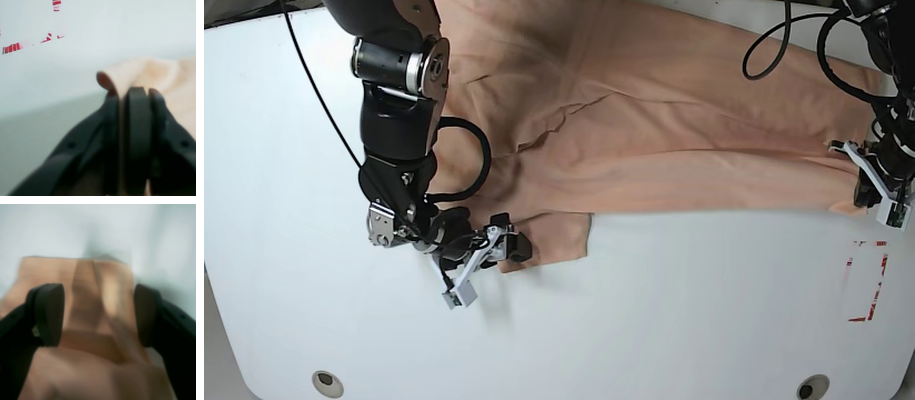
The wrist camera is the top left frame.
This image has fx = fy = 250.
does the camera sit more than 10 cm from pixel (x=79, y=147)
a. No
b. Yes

a

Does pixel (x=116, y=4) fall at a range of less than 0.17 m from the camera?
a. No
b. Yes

a

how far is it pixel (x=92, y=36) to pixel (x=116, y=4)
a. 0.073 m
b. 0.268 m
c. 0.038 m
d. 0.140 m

c

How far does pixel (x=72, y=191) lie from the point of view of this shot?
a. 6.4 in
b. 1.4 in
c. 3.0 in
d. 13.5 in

c

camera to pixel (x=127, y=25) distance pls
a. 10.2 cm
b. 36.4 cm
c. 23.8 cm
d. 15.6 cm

c

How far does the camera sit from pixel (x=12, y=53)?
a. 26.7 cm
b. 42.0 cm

a

